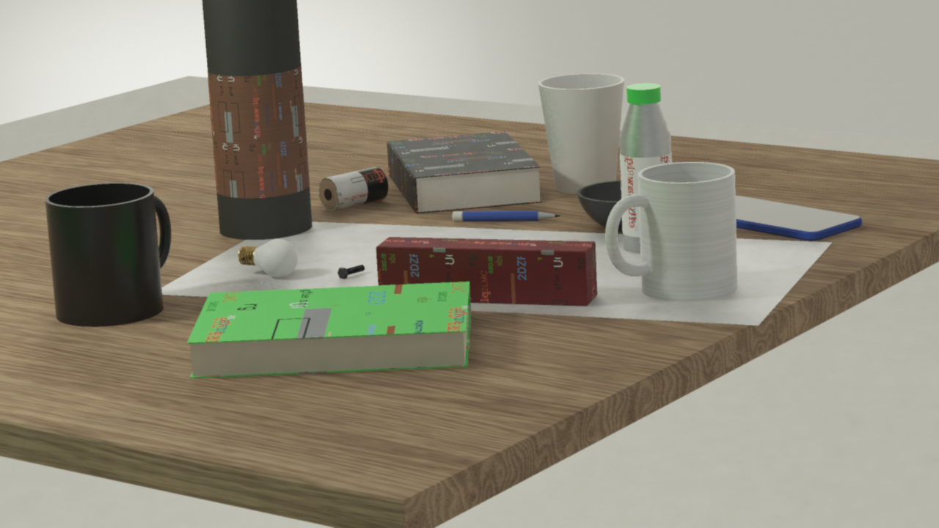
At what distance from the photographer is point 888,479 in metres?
4.350

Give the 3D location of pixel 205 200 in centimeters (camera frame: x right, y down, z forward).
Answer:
(-26.5, -6.4, 253.2)

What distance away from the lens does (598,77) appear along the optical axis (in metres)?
2.511

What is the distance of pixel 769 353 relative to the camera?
5.102 metres

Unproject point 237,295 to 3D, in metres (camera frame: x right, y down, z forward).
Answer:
(-0.189, 0.026, 2.058)

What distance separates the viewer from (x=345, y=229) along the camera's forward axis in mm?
2380

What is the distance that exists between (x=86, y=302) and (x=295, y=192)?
12.87 inches

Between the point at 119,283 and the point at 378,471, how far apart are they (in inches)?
18.20

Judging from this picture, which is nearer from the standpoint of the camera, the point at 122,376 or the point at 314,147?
the point at 122,376

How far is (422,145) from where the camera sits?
100.95 inches

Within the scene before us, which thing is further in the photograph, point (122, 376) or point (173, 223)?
point (173, 223)

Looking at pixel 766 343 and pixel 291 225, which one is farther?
pixel 291 225

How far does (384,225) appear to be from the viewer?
2389 millimetres

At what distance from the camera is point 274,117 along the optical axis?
2334 millimetres

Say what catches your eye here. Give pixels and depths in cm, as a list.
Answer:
- mug [107, 253]: 208.0 cm
- bulb [271, 257]: 220.2 cm

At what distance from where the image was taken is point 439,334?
1927 mm

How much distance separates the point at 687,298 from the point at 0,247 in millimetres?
693

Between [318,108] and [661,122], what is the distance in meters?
0.837
